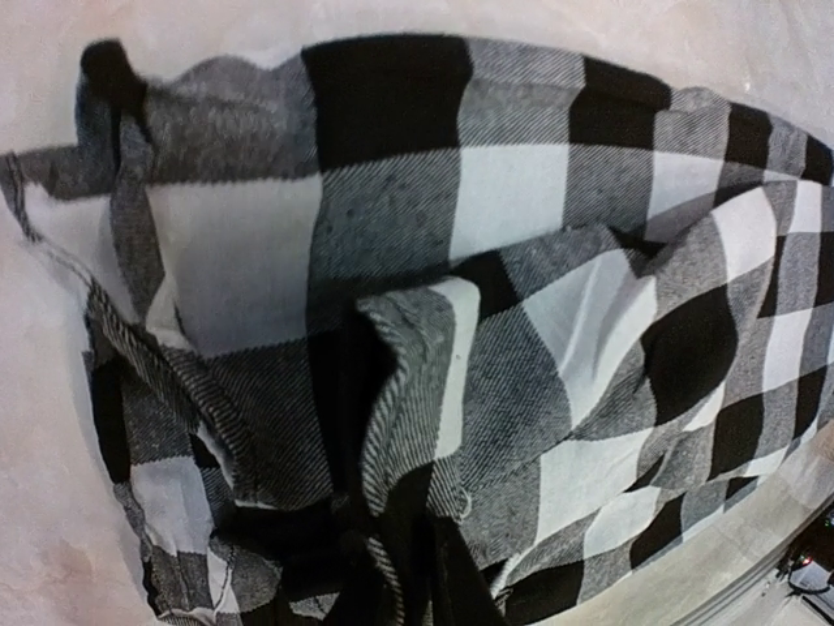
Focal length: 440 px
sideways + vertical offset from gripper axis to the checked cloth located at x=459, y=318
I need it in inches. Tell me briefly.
You'd move 0.4 inches right and 1.8 inches up.
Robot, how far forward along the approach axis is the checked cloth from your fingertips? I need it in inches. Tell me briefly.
0.8 inches forward.
